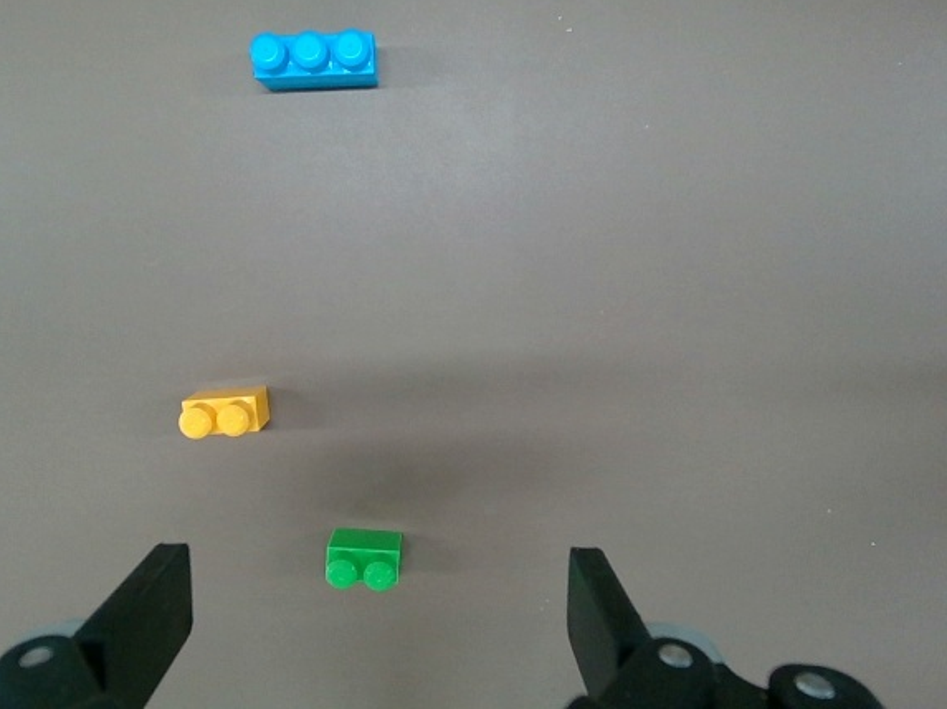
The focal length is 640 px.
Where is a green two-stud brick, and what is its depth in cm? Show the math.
Pixel: (362, 559)
Endpoints: (326, 558), (401, 561)
Size in the image = √((401 - 326)² + (561 - 558)²) = 75 px
Real size ≈ 6.4 cm
Distance from the camera = focal length × real size / size in the image = 640 × 6.4 / 75 = 54.6 cm
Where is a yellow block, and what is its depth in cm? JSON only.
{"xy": [223, 410], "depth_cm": 51.4}
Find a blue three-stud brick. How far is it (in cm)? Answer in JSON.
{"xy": [316, 58], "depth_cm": 49.3}
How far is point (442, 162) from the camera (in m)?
0.543
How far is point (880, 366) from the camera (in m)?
0.559
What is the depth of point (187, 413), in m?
0.514
